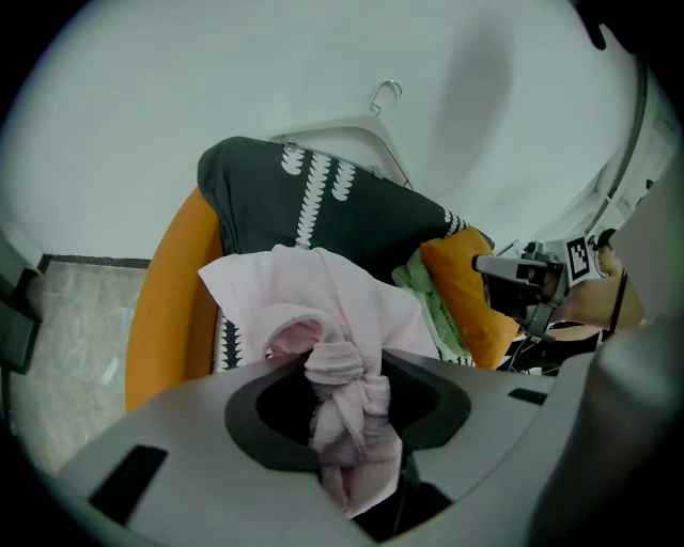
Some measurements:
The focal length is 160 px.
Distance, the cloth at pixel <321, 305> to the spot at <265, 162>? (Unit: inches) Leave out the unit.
13.7
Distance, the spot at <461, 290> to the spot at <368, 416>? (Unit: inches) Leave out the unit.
20.7
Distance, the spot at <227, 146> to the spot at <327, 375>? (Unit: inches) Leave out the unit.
17.0
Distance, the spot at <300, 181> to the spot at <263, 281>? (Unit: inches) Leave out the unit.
12.3
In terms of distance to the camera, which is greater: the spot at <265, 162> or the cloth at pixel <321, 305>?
spot at <265, 162>
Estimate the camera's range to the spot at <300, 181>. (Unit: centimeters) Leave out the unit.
33.5
